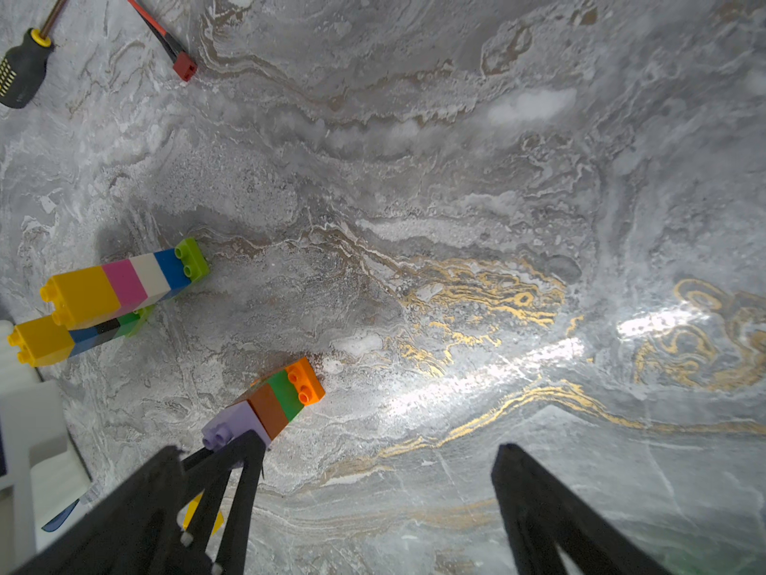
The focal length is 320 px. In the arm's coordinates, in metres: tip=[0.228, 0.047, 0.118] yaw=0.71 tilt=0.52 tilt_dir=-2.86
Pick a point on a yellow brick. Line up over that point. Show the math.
Yellow brick: pixel (81, 294)
Where the gripper would land: (433, 326)
Error right in the image ≈ -0.211 m
Error up in the image ≈ 0.011 m
Image right, in the arm's axes = (cos(yaw), sin(yaw)) = (cos(0.71), sin(0.71)) = (0.758, 0.652)
Image up, in the arm's axes = (-sin(yaw), cos(yaw)) = (-0.652, 0.758)
Move = error right × image right + error up × image up = -0.211 × (0.758, 0.652) + 0.011 × (-0.652, 0.758) = (-0.167, -0.129) m
Target = tip + move = (0.228, 0.047) + (-0.167, -0.129) = (0.061, -0.082) m
Distance to move = √((-0.167)² + (-0.129)²) = 0.211 m
Lined up before the move (within 0.02 m)? 0.211 ≥ 0.02, so no
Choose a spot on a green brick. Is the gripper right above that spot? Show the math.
Green brick: pixel (286, 392)
Where the gripper would land: (433, 326)
Error right in the image ≈ -0.095 m
Error up in the image ≈ -0.057 m
Image right, in the arm's axes = (cos(yaw), sin(yaw)) = (cos(0.71), sin(0.71)) = (0.758, 0.652)
Image up, in the arm's axes = (-sin(yaw), cos(yaw)) = (-0.652, 0.758)
Move = error right × image right + error up × image up = -0.095 × (0.758, 0.652) + (-0.057) × (-0.652, 0.758) = (-0.035, -0.105) m
Target = tip + move = (0.228, 0.047) + (-0.035, -0.105) = (0.193, -0.058) m
Distance to move = √((-0.035)² + (-0.105)²) = 0.111 m
Lined up (within 0.02 m)? 0.111 ≥ 0.02, so no
